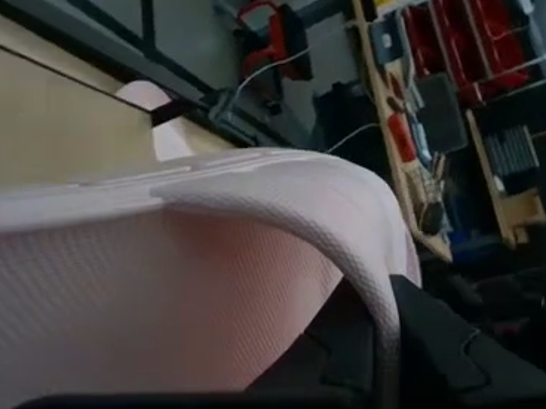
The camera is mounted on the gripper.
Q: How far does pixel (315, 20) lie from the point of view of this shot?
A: Roughly 280.6 centimetres from the viewpoint.
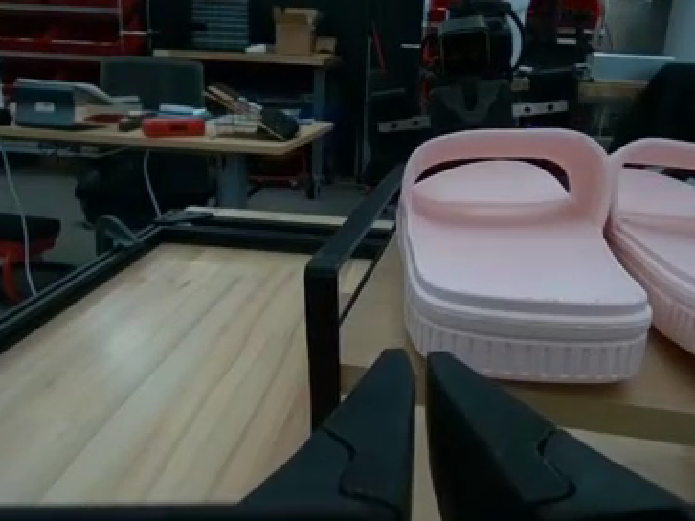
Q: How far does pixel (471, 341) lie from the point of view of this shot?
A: Roughly 18.6 centimetres from the viewpoint.
